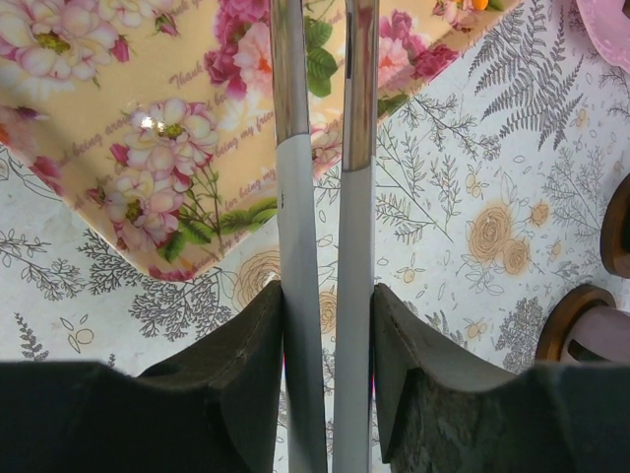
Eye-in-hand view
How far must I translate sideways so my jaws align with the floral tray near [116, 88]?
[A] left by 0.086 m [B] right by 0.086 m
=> [A] left by 0.086 m
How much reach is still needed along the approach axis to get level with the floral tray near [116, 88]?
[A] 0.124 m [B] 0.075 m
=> [B] 0.075 m
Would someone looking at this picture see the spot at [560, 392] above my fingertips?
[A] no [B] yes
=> [A] no
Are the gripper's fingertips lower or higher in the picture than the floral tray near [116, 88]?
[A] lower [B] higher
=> [A] lower
